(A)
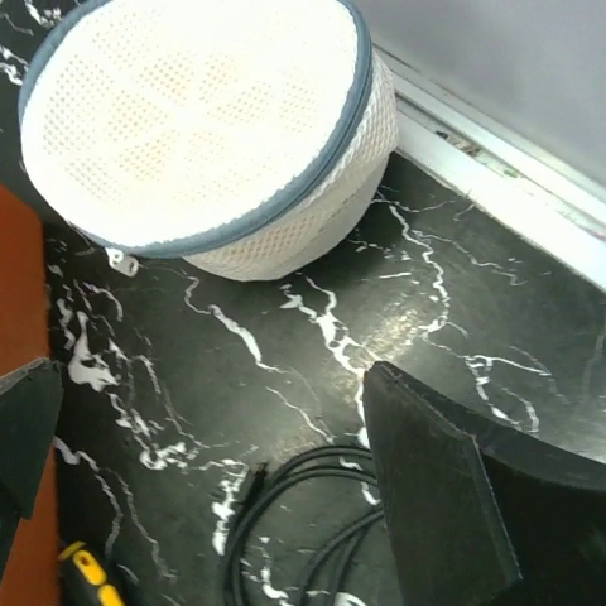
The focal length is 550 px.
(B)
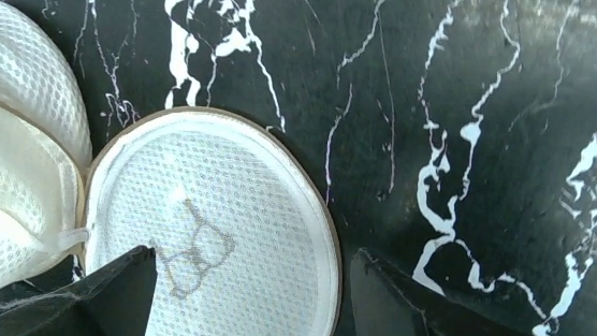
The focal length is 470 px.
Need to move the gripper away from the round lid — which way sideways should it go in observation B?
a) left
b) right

b

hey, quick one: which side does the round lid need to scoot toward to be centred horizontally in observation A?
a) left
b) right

b

